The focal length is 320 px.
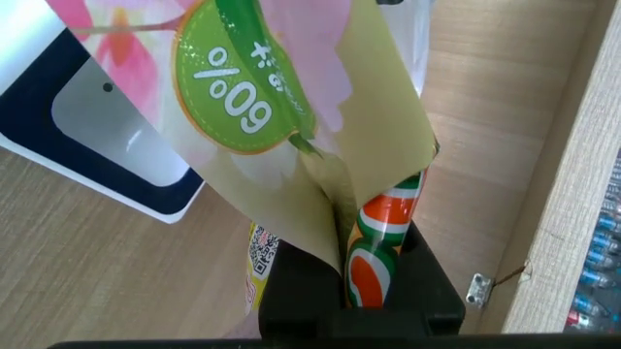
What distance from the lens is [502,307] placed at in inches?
8.12

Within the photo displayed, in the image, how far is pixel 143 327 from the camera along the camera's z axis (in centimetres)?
27.5

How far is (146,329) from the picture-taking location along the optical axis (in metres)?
0.278

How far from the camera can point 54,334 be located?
0.223m

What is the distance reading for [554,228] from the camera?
0.200 metres

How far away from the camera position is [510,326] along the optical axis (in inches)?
7.31

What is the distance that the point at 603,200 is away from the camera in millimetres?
198

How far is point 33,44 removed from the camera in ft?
0.428
